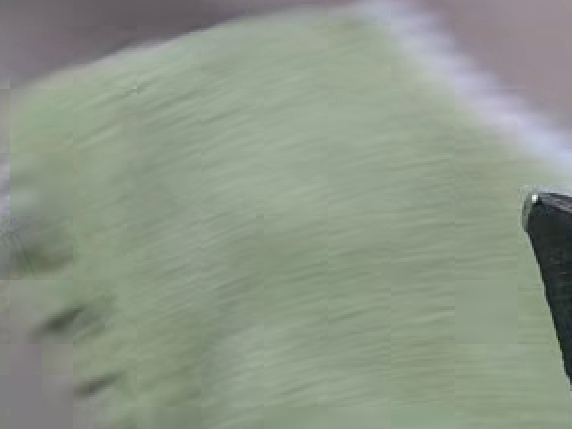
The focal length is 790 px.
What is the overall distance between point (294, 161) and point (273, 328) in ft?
0.17

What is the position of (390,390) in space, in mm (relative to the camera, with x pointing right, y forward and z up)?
(22, 178, -39)

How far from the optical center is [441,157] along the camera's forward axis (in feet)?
0.73

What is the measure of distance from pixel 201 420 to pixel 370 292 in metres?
0.05

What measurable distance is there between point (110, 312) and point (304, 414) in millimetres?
52

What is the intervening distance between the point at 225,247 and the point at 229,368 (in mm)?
34

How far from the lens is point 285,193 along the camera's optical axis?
0.21 metres

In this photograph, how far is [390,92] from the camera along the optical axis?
0.24 meters

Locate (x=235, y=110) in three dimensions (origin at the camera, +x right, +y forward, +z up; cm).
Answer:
(-1.5, 22.3, 3.0)

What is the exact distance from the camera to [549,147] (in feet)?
0.76

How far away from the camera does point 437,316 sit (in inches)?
7.58

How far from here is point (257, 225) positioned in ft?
0.67

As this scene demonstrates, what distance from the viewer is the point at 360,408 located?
174mm

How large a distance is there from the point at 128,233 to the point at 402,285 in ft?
0.23

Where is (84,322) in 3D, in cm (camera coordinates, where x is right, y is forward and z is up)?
(-4.8, 18.4, -2.6)

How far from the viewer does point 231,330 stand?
186mm

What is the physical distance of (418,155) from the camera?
8.78 inches

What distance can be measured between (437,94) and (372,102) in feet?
0.07
